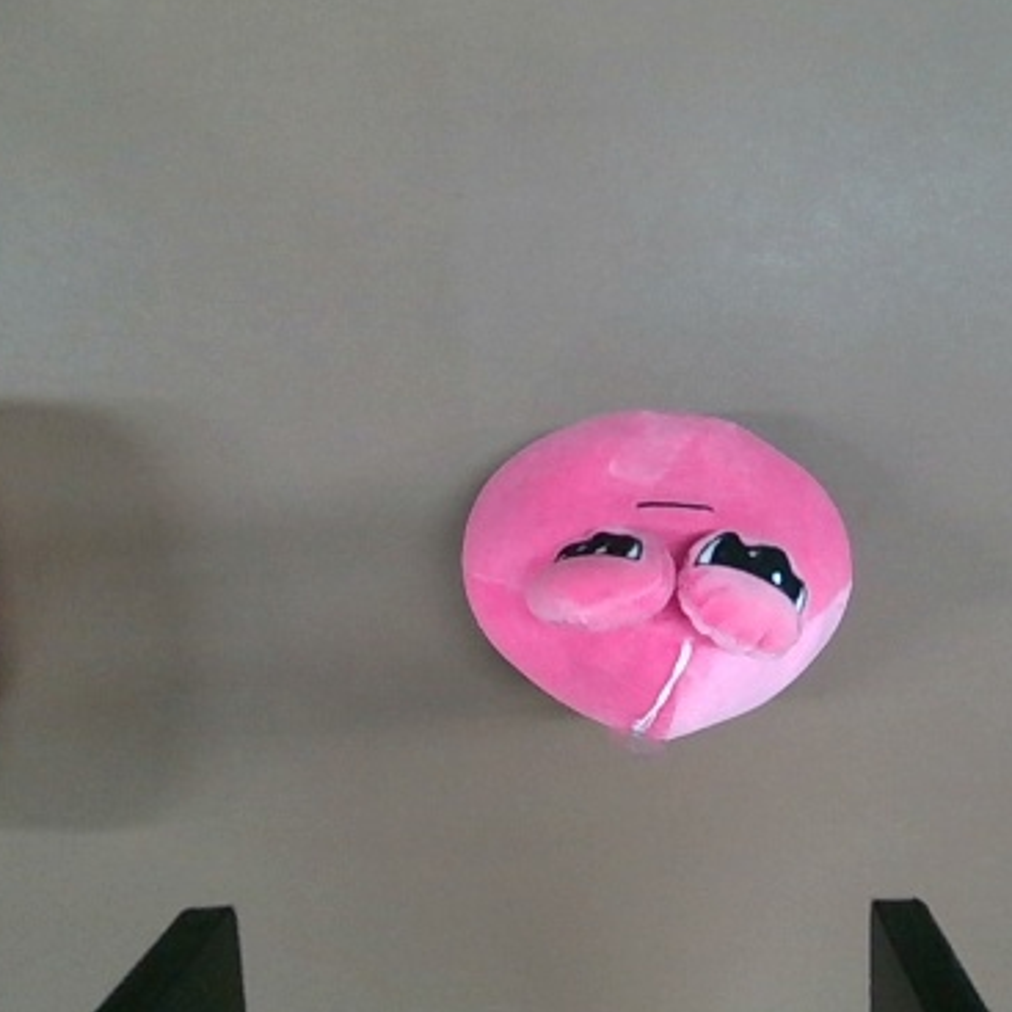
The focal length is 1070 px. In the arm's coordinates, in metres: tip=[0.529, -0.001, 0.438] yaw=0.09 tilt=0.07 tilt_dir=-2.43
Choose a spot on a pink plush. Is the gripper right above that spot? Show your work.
Pink plush: at (654, 563)
Spot straight below the gripper: (633, 581)
Error right in the picture ≈ 0.009 m
Error up in the picture ≈ 0.005 m
Picture right, in the arm's axes = (cos(yaw), sin(yaw)) = (cos(0.09), sin(0.09)) = (0.996, 0.090)
Picture up, in the arm's axes = (-sin(yaw), cos(yaw)) = (-0.090, 0.996)
Move = error right × picture right + error up × picture up = 0.009 × (0.996, 0.090) + 0.005 × (-0.090, 0.996) = (0.009, 0.006) m
New position = tip + move = (0.529, -0.001) + (0.009, 0.006) = (0.538, 0.005) m
Distance to move = √(0.009² + 0.006²) = 0.011 m
Lined up (within 0.02 m)? 0.011 < 0.02, so yes
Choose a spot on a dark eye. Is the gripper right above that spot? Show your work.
Dark eye: at (726, 550)
Spot straight below the gripper: (633, 581)
Error right in the picture ≈ 0.038 m
Error up in the picture ≈ 0.008 m
Picture right, in the arm's axes = (cos(yaw), sin(yaw)) = (cos(0.09), sin(0.09)) = (0.996, 0.090)
Picture up, in the arm's axes = (-sin(yaw), cos(yaw)) = (-0.090, 0.996)
Move = error right × picture right + error up × picture up = 0.038 × (0.996, 0.090) + 0.008 × (-0.090, 0.996) = (0.037, 0.011) m
New position = tip + move = (0.529, -0.001) + (0.037, 0.011) = (0.566, 0.010) m
Distance to move = √(0.037² + 0.011²) = 0.039 m
Lined up (within 0.02 m)? 0.039 ≥ 0.02, so no
